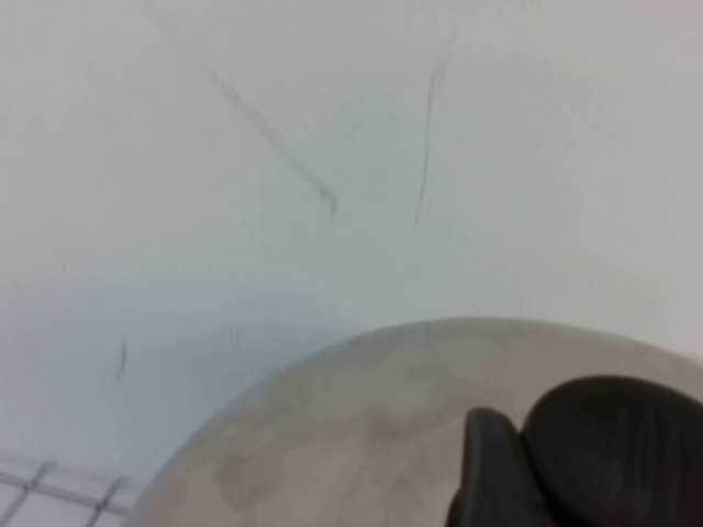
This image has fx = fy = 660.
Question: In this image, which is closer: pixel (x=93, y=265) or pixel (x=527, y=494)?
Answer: Pixel (x=527, y=494)

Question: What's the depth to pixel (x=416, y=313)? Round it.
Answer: Around 30 centimetres

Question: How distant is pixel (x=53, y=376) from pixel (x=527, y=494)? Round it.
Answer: Around 36 centimetres

